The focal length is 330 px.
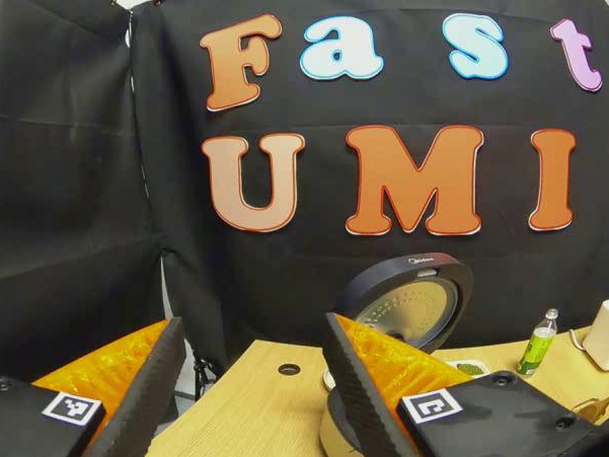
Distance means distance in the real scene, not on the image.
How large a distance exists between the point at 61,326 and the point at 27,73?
72.7cm

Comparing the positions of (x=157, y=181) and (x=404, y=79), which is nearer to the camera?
(x=404, y=79)

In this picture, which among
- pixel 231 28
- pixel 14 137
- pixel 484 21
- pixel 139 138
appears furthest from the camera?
pixel 139 138

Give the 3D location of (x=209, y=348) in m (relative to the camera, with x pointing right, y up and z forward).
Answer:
(-0.340, -0.533, 1.132)

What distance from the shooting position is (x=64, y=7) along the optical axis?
0.52 m

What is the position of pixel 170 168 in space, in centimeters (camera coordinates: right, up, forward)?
(-43.0, 21.4, 96.1)

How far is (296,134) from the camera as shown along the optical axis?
0.84 meters

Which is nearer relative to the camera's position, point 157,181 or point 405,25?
point 405,25

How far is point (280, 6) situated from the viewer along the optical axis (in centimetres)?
77.4

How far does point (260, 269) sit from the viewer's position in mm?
977

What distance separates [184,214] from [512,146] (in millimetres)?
1020

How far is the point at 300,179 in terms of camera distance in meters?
0.86

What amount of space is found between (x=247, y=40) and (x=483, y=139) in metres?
0.76

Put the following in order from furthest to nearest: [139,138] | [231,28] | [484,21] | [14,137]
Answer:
[139,138]
[231,28]
[484,21]
[14,137]

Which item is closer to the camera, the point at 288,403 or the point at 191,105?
the point at 288,403

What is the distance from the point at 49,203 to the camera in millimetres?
595

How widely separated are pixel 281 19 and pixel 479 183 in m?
0.78

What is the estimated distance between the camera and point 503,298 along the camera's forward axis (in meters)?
0.80

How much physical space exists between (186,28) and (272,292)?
1036mm

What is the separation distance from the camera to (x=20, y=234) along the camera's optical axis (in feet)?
1.68

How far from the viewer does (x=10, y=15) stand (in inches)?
13.87

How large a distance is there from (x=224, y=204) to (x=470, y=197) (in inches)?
27.77

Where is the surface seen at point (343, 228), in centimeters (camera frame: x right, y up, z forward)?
(10.4, -0.2, 86.4)
